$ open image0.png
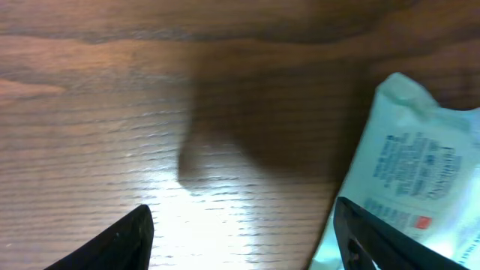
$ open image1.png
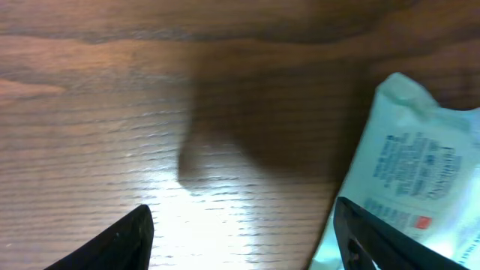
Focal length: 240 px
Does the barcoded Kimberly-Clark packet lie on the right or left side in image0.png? right
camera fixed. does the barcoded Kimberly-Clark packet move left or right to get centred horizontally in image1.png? left
